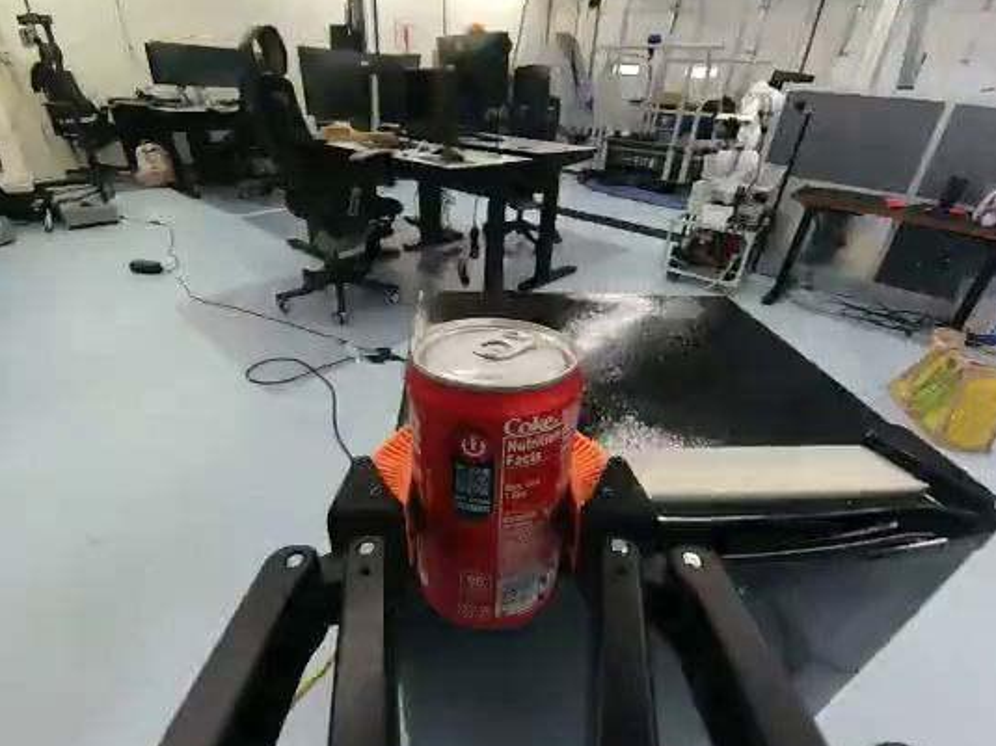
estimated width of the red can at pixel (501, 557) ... 0.053 meters
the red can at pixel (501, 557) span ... 0.117 meters
